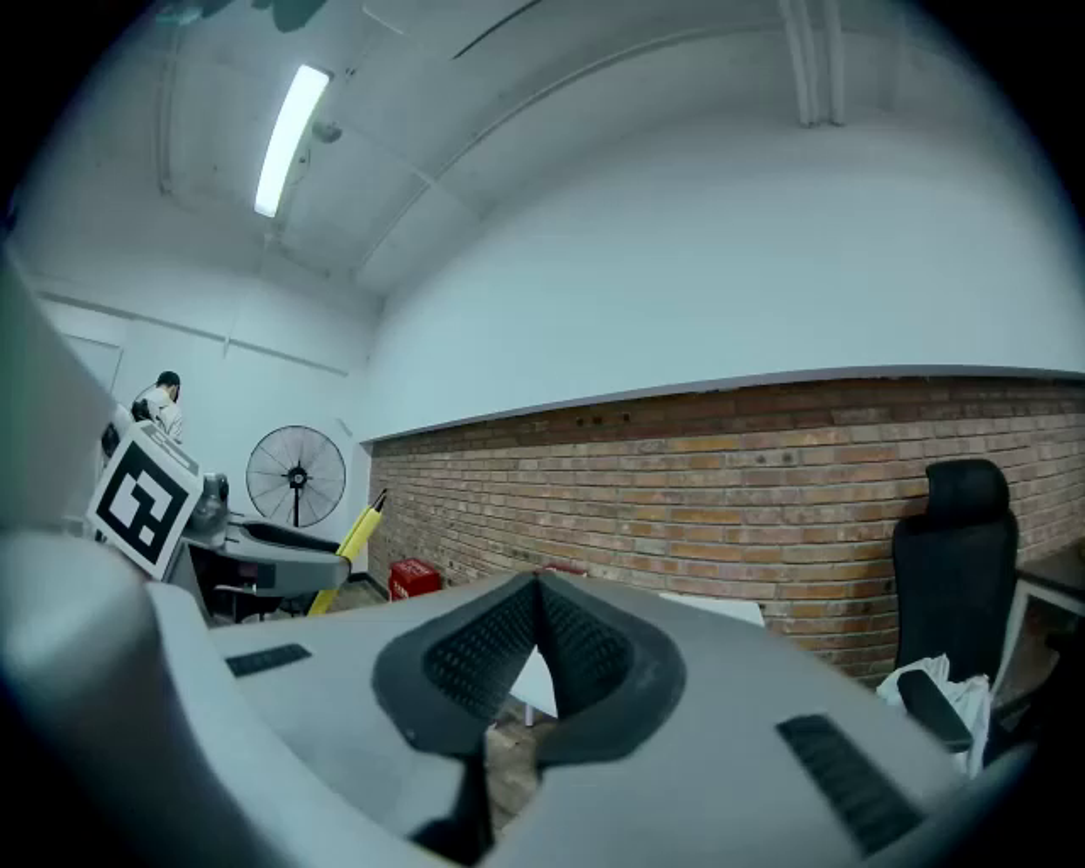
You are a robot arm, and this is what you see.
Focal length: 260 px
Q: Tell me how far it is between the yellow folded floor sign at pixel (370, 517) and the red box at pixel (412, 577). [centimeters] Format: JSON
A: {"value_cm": 141.3}
